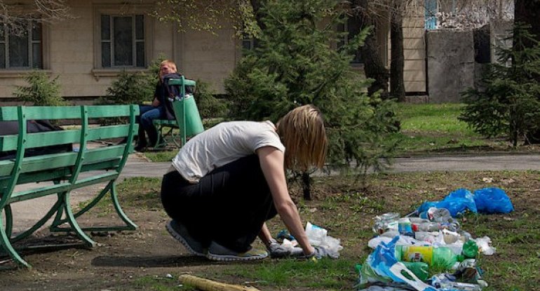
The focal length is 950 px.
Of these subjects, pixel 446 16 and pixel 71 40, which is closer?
pixel 71 40

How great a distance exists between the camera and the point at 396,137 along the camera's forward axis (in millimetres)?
14602

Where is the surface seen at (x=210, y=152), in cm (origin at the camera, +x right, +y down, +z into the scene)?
(-36, 4, 579)

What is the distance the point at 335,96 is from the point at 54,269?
323 centimetres

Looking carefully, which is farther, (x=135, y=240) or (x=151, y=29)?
(x=151, y=29)

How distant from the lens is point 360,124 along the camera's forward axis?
821cm

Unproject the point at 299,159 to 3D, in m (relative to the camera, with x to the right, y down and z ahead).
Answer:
(0.18, 0.08, 5.67)

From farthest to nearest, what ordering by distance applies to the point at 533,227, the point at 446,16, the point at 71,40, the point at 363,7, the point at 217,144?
1. the point at 446,16
2. the point at 71,40
3. the point at 363,7
4. the point at 533,227
5. the point at 217,144

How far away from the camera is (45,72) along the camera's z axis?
2597 cm

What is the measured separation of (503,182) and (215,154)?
14.4 ft

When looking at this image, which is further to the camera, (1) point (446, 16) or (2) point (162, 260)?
(1) point (446, 16)

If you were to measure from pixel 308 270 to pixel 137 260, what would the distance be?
3.91ft

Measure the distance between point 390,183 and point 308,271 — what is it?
3.99m

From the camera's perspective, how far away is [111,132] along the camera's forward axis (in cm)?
671

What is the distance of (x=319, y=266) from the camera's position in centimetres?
553

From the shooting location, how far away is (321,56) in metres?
8.07

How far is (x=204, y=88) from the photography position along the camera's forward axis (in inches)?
711

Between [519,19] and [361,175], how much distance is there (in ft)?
23.0

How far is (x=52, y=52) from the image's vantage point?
26344 millimetres

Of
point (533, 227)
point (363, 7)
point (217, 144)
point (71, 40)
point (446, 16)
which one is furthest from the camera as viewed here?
point (446, 16)

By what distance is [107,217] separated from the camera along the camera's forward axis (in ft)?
25.6

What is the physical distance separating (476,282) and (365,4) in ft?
45.1

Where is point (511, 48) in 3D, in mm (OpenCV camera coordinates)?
(3432, -1375, 13516)
